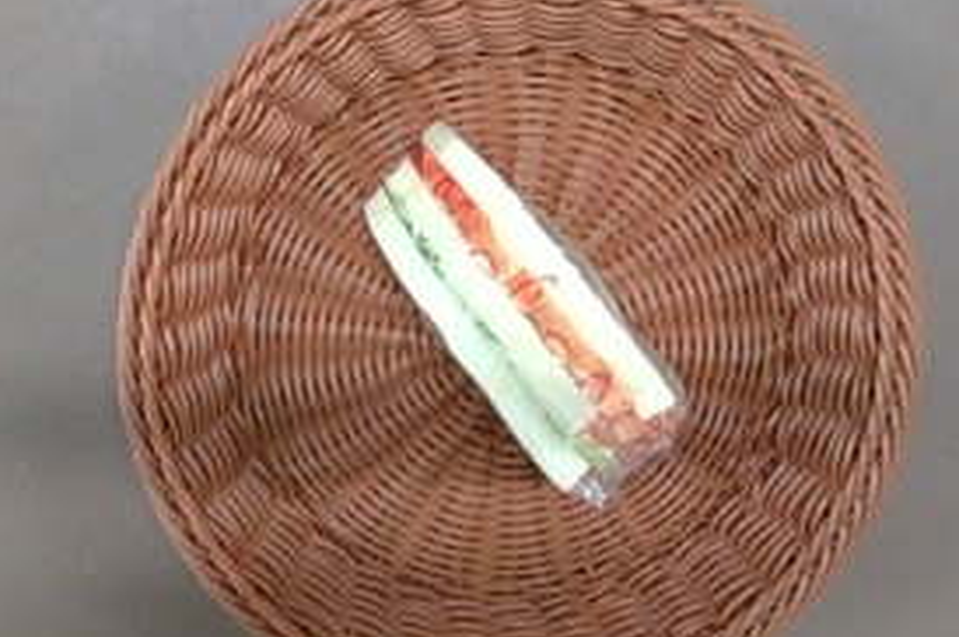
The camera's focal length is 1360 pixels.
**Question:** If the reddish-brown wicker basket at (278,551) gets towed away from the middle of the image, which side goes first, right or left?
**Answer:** Left

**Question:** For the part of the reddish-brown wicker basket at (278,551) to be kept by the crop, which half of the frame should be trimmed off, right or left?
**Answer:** Right

